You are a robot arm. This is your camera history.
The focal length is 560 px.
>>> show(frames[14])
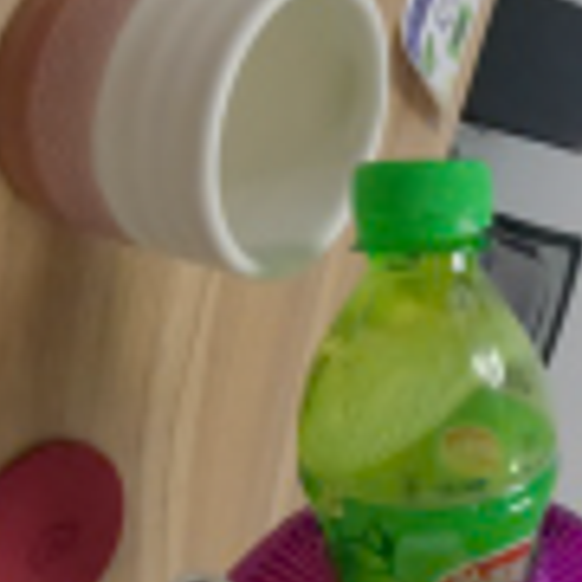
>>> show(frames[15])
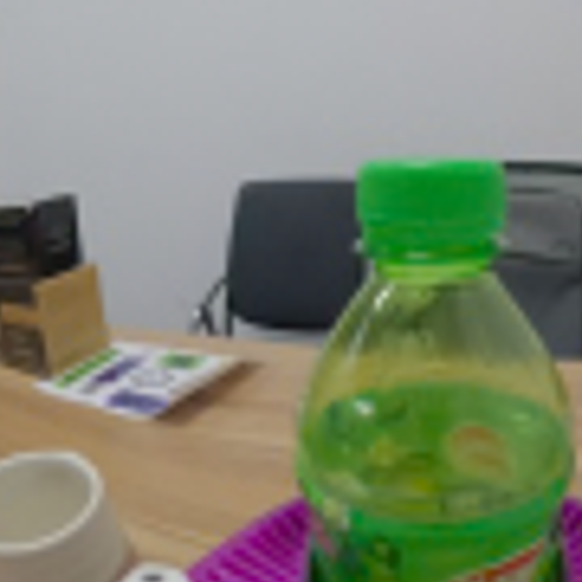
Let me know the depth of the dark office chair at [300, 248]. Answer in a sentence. By my estimate, the dark office chair at [300, 248] is 1409 mm from the camera.
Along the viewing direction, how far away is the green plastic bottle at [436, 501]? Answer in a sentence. The depth of the green plastic bottle at [436, 501] is 88 mm.
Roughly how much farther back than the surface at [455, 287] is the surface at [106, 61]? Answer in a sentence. The depth gap between the surface at [455, 287] and the farther surface at [106, 61] is 1697 mm.
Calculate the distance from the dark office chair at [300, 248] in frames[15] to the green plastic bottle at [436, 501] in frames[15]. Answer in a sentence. The dark office chair at [300, 248] in frames[15] and the green plastic bottle at [436, 501] in frames[15] are 1328 mm apart.
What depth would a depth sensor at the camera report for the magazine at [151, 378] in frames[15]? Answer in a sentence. The depth of the magazine at [151, 378] in frames[15] is 520 mm.
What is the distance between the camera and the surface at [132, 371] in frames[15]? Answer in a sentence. The surface at [132, 371] in frames[15] has a depth from the camera of 535 mm.
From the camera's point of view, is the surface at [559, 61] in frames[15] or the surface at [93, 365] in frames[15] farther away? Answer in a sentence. Between the surface at [93, 365] in frames[15] and the surface at [559, 61] in frames[15], the object deeper in the scene is the surface at [559, 61] in frames[15].
